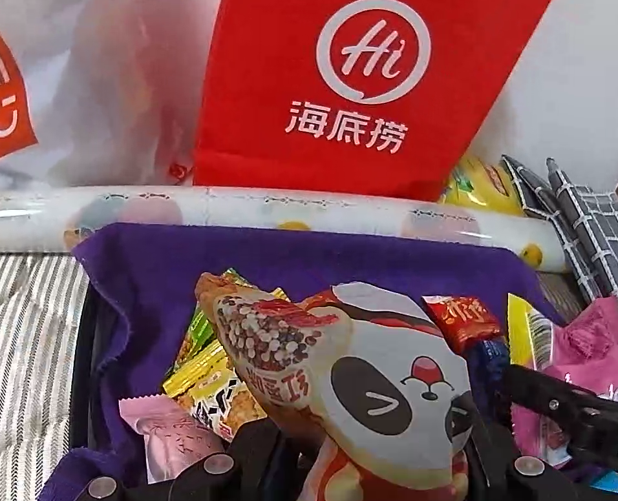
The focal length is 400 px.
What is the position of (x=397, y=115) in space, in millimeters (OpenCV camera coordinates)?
(66, -106, 293)

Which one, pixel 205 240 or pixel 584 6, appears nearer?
pixel 205 240

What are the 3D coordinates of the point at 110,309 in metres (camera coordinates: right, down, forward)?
(-0.107, 0.028, 0.192)

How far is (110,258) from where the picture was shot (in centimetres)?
21.2

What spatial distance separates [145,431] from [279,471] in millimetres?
107

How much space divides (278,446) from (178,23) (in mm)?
347

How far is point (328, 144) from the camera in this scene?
30.4 centimetres

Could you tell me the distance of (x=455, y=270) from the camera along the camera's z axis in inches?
12.10

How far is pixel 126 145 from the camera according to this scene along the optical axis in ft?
0.859

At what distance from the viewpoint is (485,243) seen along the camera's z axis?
1.061ft

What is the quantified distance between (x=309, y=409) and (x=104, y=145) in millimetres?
249

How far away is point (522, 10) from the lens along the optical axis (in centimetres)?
22.9

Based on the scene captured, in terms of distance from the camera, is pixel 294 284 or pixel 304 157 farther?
pixel 304 157

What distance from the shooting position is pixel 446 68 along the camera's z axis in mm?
268

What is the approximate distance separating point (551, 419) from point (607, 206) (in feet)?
1.505

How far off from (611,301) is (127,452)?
0.267 metres

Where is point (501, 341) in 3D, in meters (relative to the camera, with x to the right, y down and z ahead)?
(0.136, 0.064, 0.254)

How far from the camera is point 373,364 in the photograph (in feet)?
0.245

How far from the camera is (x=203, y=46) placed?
0.322 m

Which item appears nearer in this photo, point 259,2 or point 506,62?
point 259,2

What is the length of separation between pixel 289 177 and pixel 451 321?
0.166 meters

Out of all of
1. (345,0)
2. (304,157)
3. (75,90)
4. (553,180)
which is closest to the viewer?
(75,90)

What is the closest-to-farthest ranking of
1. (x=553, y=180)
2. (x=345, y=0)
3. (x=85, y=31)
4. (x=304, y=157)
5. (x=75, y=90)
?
(x=85, y=31) < (x=75, y=90) < (x=345, y=0) < (x=304, y=157) < (x=553, y=180)
